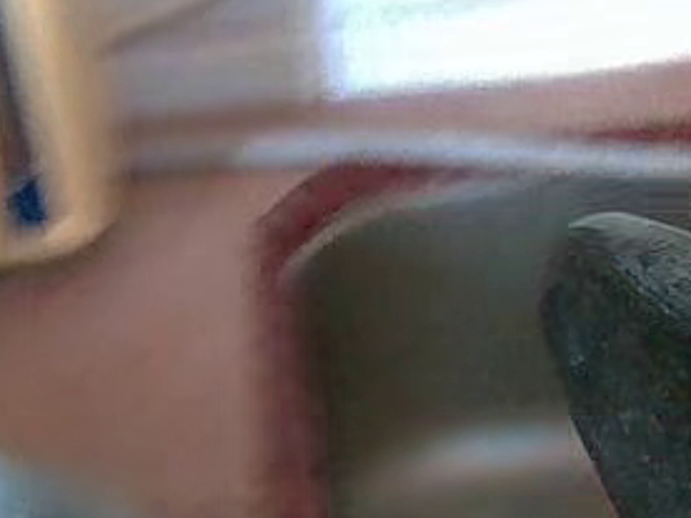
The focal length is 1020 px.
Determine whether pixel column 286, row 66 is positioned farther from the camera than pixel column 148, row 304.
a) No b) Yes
b) Yes
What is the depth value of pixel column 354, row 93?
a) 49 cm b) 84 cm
a) 49 cm
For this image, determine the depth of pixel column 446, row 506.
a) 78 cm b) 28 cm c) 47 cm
c) 47 cm
